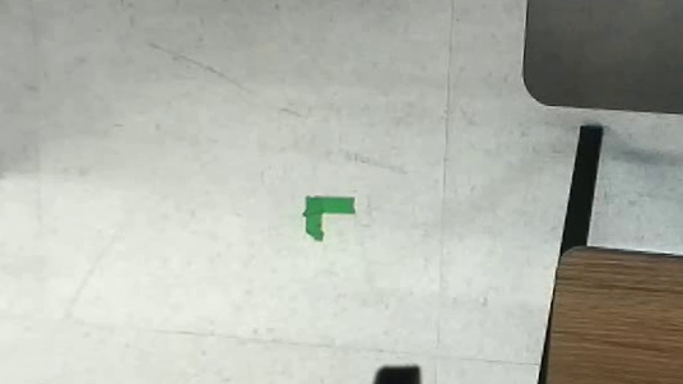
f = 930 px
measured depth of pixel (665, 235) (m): 1.20
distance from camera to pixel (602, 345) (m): 0.57
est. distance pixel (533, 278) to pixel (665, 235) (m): 0.20
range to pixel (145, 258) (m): 1.51
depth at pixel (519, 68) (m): 1.30
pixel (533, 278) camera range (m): 1.30
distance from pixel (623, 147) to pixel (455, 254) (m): 0.29
